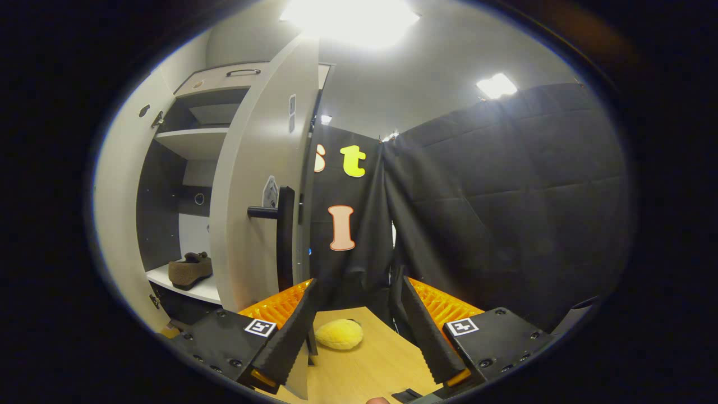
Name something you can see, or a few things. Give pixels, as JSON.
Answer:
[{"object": "wooden floor", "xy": [359, 370]}]

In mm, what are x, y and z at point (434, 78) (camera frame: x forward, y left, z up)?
(1340, -806, 1572)

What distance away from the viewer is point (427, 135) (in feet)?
3.222

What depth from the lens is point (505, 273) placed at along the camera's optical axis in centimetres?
48.4

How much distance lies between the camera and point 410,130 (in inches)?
44.14

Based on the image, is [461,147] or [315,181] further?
[315,181]

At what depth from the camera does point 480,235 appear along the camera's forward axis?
0.632 m

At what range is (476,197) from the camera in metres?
0.675

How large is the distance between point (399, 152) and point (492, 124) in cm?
69.3

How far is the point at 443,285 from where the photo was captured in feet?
2.409

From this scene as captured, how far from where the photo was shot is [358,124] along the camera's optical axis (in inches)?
50.58

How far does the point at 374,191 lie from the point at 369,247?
445 millimetres

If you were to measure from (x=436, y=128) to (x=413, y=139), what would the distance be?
7.73 inches

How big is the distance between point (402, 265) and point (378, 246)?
0.215m

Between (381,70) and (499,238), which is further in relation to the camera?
(381,70)

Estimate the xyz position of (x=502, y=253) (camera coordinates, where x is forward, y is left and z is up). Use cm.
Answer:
(52.4, -56.5, -21.2)

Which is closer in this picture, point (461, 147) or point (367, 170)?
point (461, 147)

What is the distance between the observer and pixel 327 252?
3.421ft
